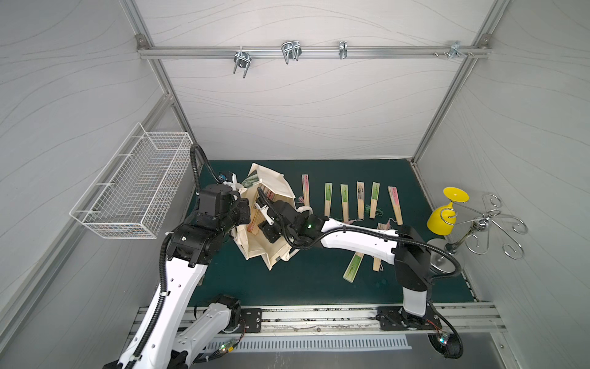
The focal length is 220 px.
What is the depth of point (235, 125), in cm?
108.1
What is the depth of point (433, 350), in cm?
70.6
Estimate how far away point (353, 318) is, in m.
0.772
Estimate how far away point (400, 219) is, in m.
1.012
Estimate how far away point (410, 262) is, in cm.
45.7
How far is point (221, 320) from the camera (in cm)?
60.4
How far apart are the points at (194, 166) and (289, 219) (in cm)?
26.6
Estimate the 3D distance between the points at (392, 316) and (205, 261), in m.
0.662
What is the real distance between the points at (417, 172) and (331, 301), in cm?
85.4
